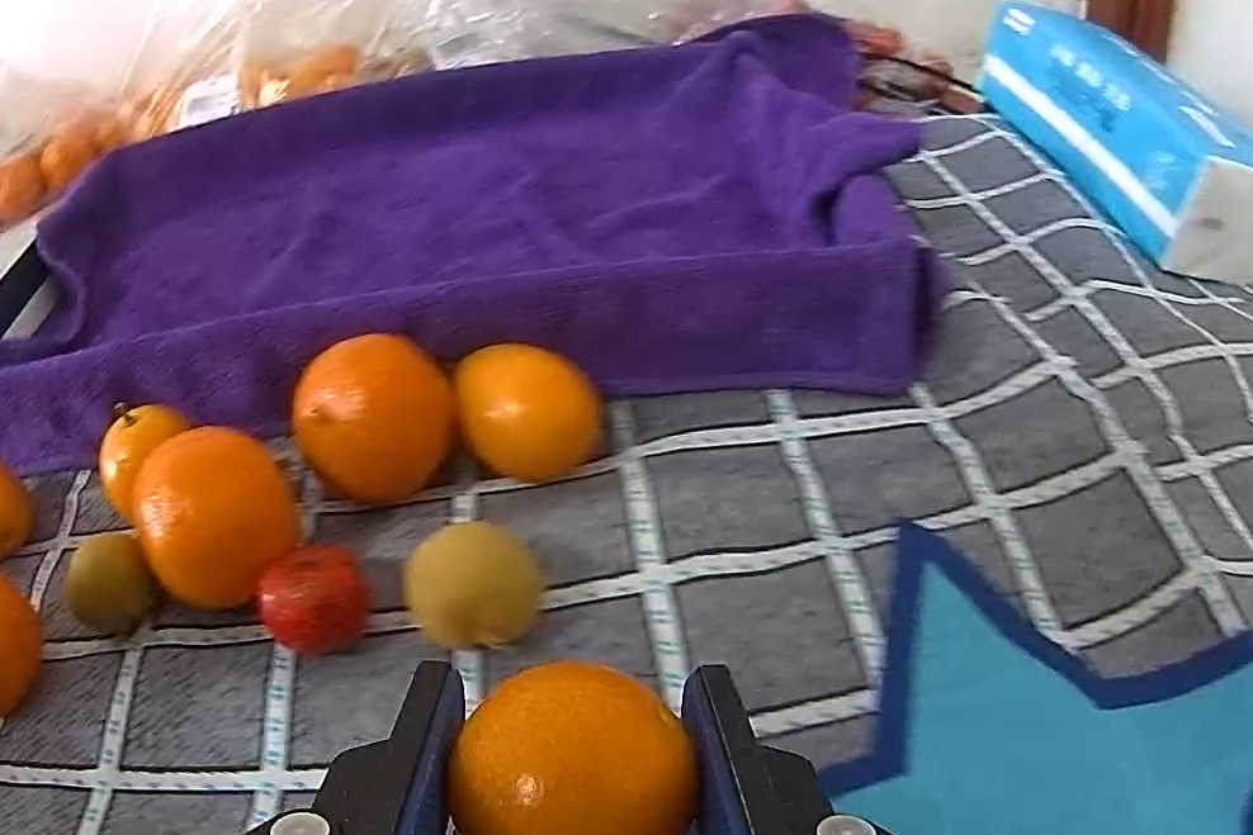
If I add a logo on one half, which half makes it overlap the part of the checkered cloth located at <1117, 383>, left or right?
right
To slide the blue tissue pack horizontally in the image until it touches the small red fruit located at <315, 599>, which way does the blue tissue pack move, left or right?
left
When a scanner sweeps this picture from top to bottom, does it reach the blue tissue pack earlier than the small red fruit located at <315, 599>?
yes
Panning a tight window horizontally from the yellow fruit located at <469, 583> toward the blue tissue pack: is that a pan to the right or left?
right
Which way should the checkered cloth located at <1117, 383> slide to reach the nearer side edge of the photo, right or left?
right
